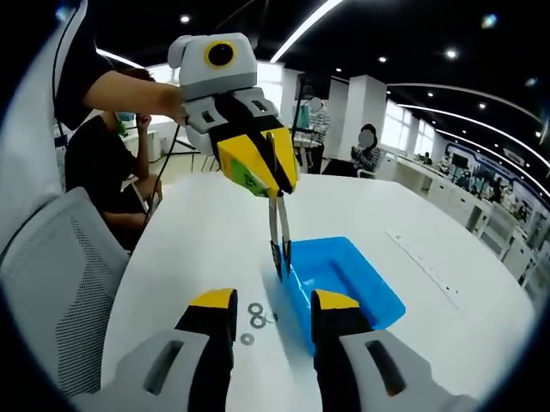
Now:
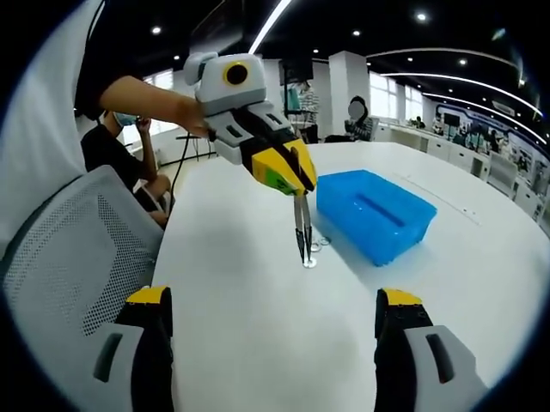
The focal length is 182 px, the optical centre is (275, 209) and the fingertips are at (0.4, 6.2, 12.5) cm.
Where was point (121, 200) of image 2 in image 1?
[89, 225]
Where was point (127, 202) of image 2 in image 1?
[94, 227]
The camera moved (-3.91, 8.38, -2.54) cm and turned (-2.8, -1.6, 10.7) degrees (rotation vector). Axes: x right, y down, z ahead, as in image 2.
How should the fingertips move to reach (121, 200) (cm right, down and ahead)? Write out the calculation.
Match in image 1: (89, 225)
Lens distortion: too large to triangulate
Depth by eye ≈ 20.5 cm
Right of the camera ≈ -23.8 cm
Down from the camera ≈ -1.4 cm
Offset = (right, down, depth) − fingertips = (-23.8, -1.4, 20.5) − (0.4, 6.2, 12.5) = (-24.2, -7.6, 8.0) cm
Between the fingers? no
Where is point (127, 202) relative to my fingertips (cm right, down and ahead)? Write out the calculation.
Match in image 1: (94, 227)
Lens distortion: too large to triangulate
Depth by eye ≈ 21.5 cm
Right of the camera ≈ -23.3 cm
Down from the camera ≈ -1.2 cm
Offset = (right, down, depth) − fingertips = (-23.3, -1.2, 21.5) − (0.4, 6.2, 12.5) = (-23.7, -7.4, 9.0) cm
Between the fingers? no
